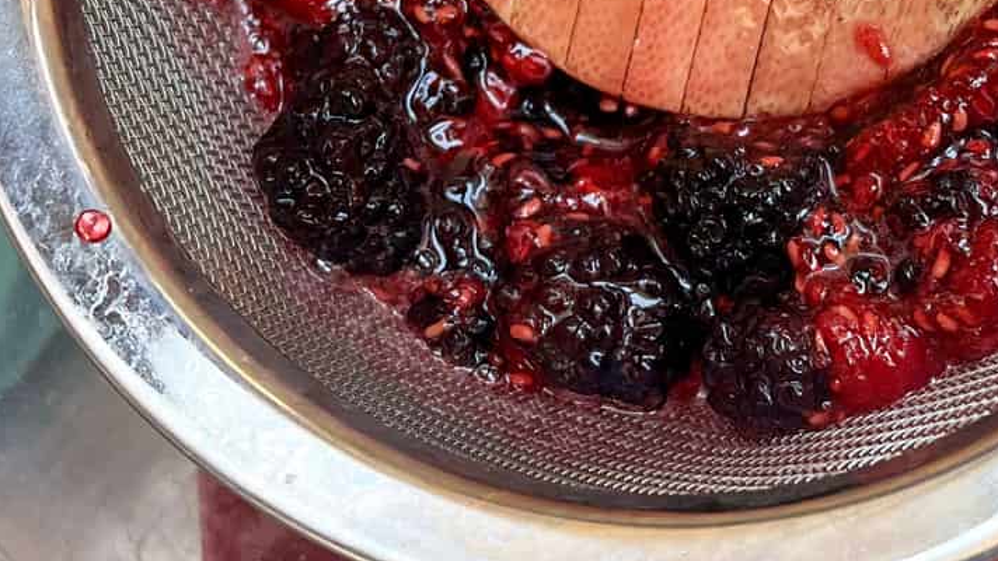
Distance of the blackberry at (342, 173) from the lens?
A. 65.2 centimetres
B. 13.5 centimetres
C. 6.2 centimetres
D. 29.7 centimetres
D
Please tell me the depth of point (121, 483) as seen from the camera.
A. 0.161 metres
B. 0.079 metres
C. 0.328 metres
C
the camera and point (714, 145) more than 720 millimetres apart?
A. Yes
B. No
B
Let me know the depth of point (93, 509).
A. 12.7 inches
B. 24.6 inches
A
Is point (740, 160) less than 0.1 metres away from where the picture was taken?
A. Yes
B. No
B
